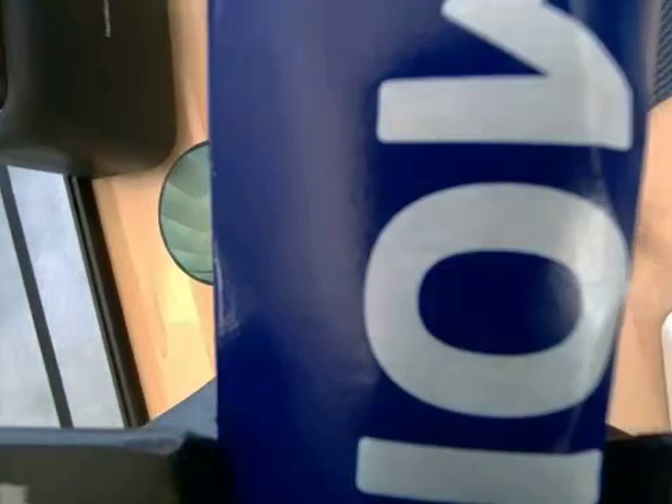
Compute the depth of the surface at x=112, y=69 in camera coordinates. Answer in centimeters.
Around 36.8 cm.
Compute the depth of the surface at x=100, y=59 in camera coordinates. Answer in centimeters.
Around 35.6 cm.
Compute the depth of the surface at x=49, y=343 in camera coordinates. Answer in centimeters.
Around 168.1 cm.
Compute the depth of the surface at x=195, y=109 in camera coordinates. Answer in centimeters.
Around 45.2 cm.
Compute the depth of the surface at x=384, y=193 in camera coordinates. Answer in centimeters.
Around 5.1 cm.
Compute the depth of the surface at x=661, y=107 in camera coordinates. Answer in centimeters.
Around 33.4 cm.
